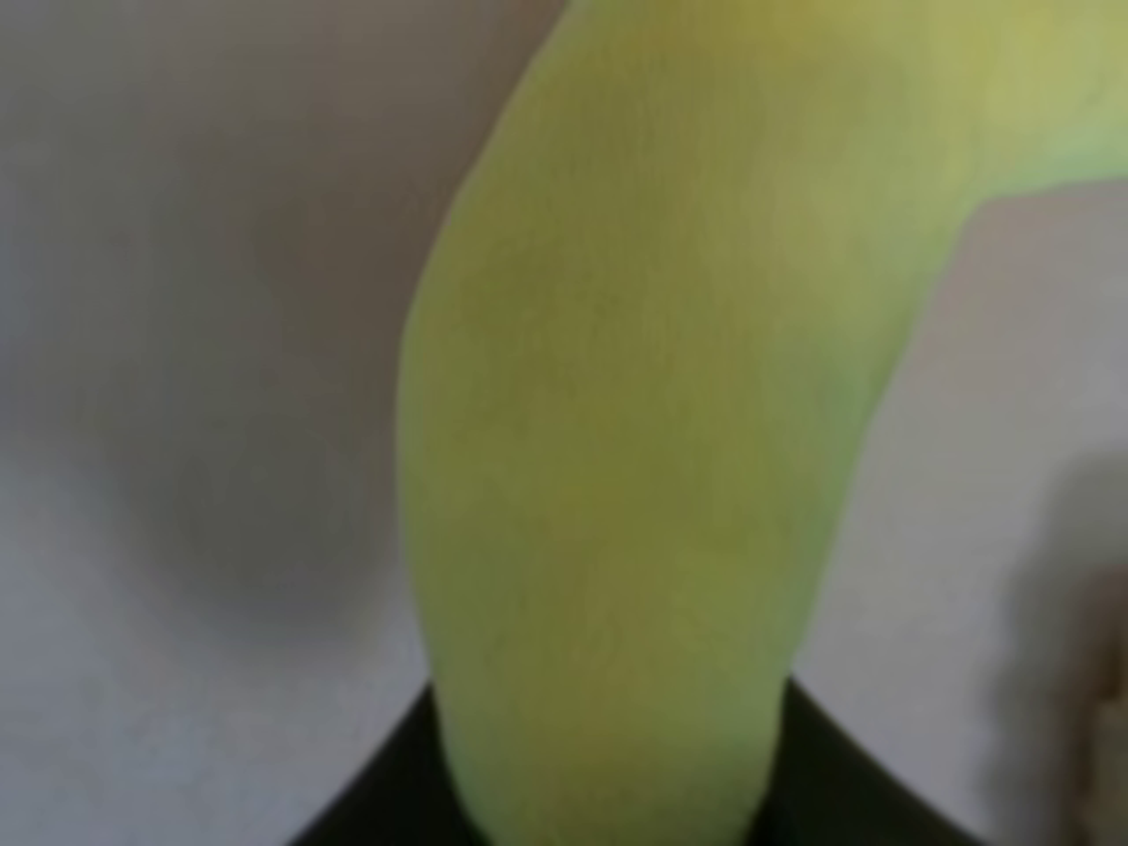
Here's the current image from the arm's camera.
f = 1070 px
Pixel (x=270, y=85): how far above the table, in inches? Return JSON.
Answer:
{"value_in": 0.0}
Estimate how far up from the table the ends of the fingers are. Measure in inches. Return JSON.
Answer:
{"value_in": 1.7}
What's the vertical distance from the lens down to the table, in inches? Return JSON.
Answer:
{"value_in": 6.0}
